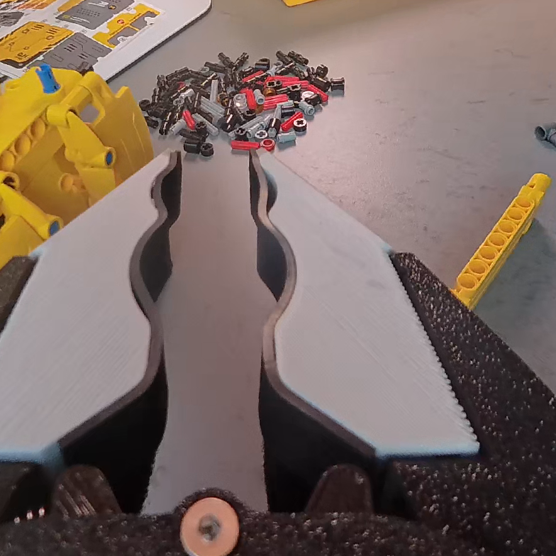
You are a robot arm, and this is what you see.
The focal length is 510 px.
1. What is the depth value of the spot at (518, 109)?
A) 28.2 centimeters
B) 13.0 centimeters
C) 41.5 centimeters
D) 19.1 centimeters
A) 28.2 centimeters
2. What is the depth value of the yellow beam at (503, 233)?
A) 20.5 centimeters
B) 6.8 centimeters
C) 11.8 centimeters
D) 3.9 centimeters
A) 20.5 centimeters
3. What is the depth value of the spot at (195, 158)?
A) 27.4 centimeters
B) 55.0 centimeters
A) 27.4 centimeters
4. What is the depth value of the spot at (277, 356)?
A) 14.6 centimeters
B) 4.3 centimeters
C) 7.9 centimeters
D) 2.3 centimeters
C) 7.9 centimeters
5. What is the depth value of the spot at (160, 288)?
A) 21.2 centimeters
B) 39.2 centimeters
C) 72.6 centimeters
A) 21.2 centimeters
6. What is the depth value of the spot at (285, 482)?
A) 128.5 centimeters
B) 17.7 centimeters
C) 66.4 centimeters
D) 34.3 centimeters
B) 17.7 centimeters
